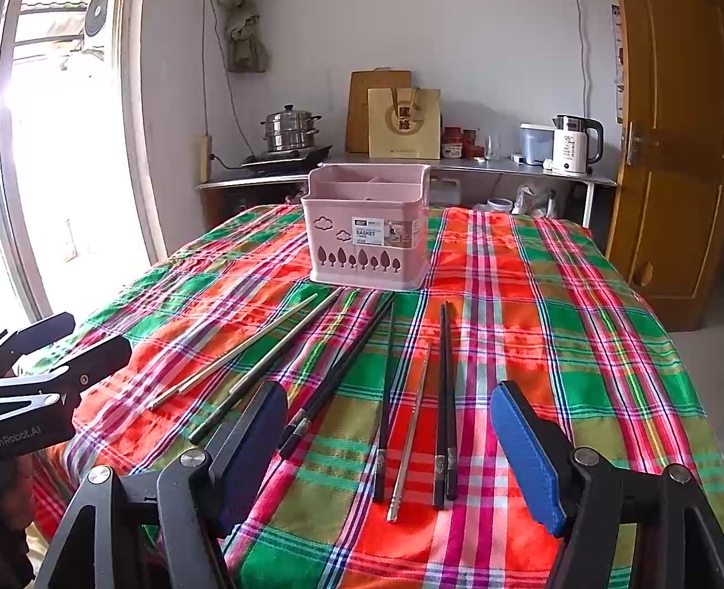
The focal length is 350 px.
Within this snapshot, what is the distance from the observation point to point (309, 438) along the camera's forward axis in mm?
238

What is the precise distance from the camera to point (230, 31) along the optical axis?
1389 mm

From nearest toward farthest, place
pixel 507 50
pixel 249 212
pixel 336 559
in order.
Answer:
pixel 336 559 → pixel 249 212 → pixel 507 50

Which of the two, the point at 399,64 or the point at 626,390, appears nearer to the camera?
the point at 626,390

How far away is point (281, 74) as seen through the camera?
1.631 meters

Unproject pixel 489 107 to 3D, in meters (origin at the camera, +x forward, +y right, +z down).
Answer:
(1.465, 0.610, -0.924)

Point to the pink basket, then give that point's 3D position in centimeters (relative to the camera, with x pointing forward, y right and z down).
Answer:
(366, 252), at (42.1, 0.6, -5.1)

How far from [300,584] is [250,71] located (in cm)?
213.2

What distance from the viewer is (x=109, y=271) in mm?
1497

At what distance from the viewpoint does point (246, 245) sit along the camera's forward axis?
598 millimetres

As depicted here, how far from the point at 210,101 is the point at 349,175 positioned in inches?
57.93

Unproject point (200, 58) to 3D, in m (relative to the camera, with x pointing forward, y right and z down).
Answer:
(1.288, -0.807, -1.137)

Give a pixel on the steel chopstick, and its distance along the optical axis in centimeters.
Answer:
(411, 433), 23.7 centimeters

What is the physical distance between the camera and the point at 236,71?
5.172 feet

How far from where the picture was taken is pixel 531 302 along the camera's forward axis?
0.370 meters

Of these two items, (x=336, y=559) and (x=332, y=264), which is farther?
(x=332, y=264)

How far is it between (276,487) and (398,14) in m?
1.937

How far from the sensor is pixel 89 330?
1.249 ft

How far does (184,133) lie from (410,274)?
1489 mm
